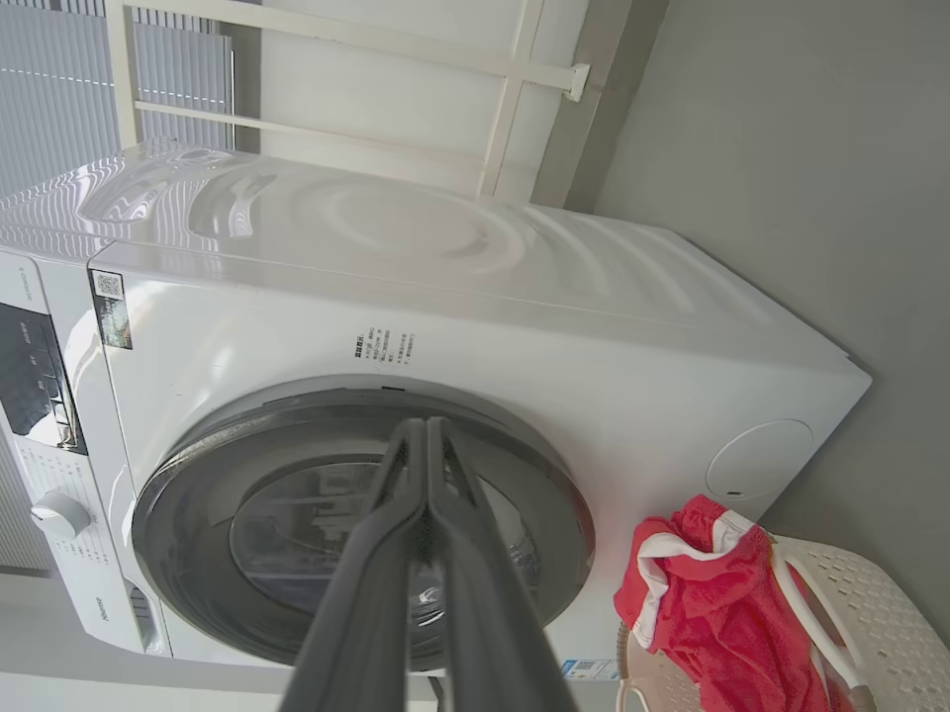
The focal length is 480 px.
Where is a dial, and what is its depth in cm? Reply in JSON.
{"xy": [60, 515], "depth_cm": 51.1}
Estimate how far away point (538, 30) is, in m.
1.093
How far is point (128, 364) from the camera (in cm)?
41.0
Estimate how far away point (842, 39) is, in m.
0.548
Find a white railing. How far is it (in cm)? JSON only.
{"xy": [511, 69], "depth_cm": 111.7}
